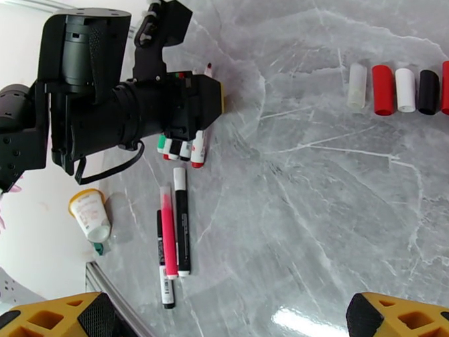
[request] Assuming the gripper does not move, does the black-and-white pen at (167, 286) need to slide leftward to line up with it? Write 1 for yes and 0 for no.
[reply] 0
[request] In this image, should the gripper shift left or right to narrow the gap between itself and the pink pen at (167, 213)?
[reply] Left
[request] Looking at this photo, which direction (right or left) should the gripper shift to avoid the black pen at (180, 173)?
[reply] Right
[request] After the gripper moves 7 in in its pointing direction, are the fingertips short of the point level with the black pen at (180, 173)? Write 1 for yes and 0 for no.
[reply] 1
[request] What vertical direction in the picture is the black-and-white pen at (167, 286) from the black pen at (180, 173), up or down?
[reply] Down
